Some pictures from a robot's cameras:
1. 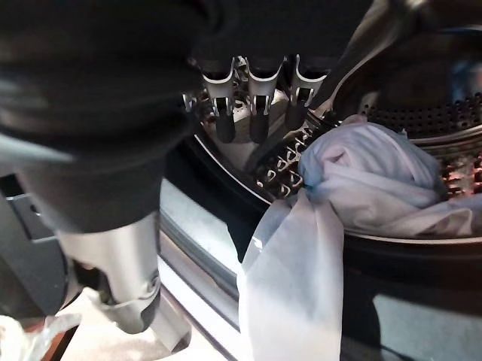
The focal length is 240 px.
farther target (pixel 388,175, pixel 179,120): pixel 388,175
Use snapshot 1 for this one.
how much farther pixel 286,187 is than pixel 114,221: 0.33 m
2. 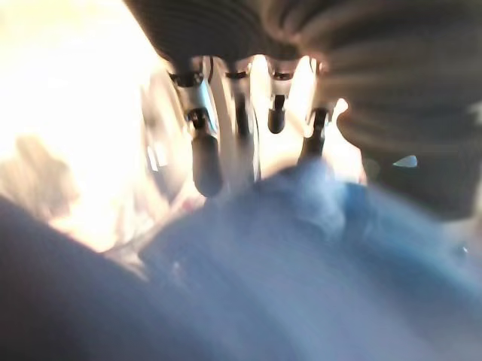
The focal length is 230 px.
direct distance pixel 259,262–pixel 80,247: 0.05 m
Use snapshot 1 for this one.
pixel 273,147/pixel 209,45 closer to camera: pixel 209,45
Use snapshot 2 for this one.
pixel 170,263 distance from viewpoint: 0.07 m
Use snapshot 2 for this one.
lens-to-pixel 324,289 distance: 0.06 m
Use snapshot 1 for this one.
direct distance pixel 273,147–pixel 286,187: 0.09 m
